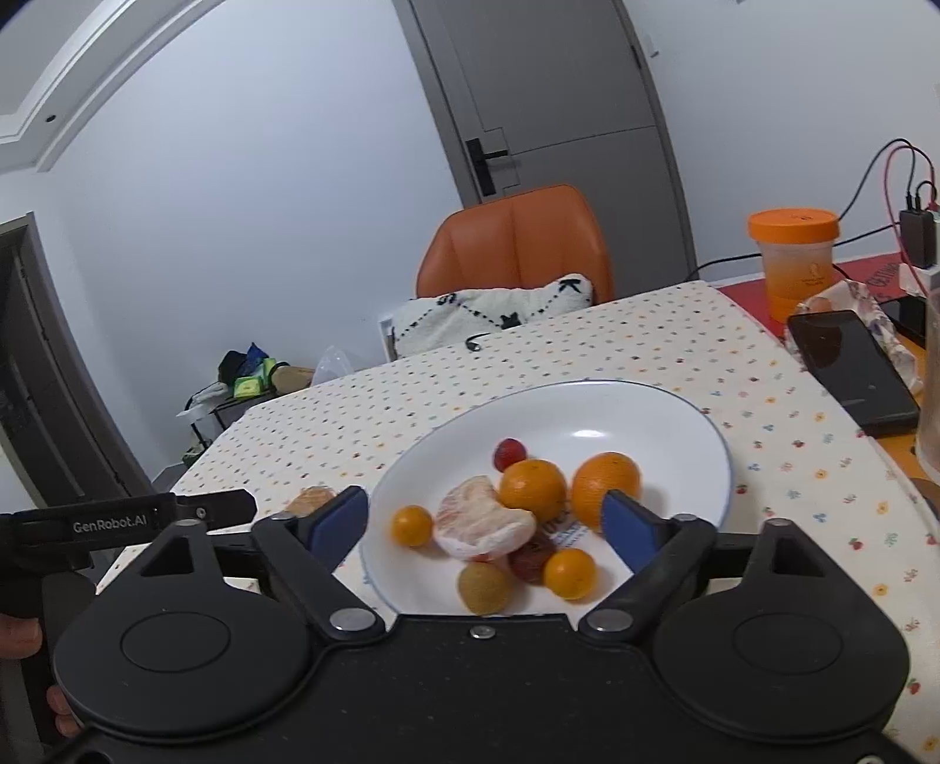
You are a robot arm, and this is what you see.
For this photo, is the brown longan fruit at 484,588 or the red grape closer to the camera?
brown longan fruit
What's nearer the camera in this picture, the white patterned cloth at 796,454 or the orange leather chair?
white patterned cloth
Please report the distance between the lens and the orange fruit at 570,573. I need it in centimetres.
18.1
